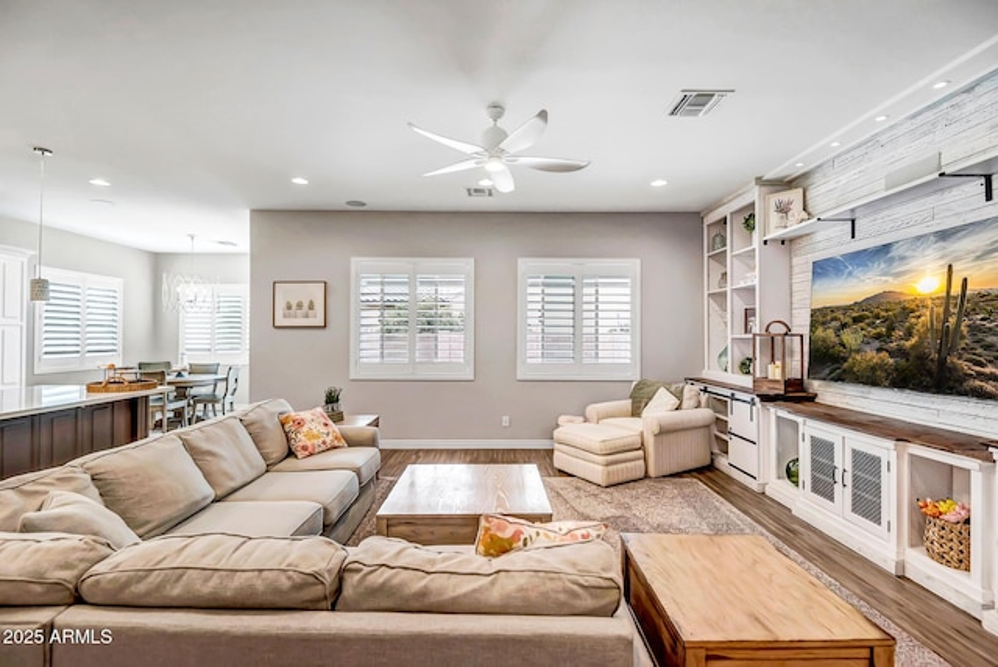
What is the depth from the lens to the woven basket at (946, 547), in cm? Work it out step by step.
Edge pixels: (946, 520), (946, 567)
Physical size across the view ≈ 24.7 cm
Apparent size = 567 − 520 = 47 px
Focal length ≈ 470 px
Depth = focal length × physical size ÷ apparent size = 470 × 24.7 ÷ 47 = 247.0 cm
